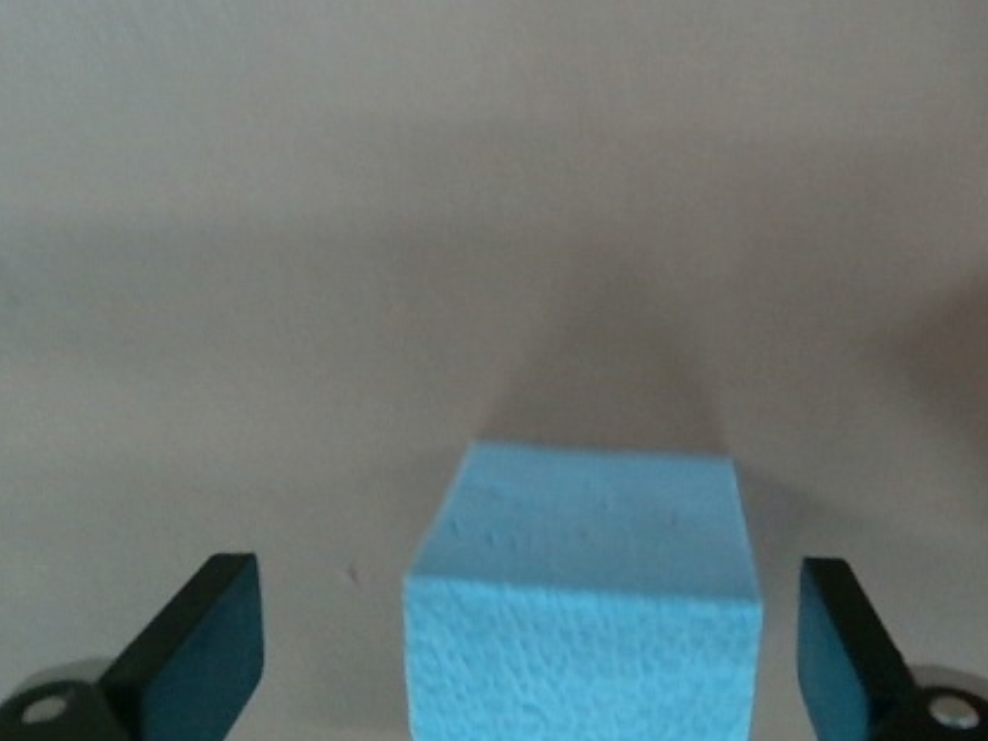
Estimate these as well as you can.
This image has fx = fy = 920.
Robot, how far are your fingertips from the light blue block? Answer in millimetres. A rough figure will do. 22 mm.
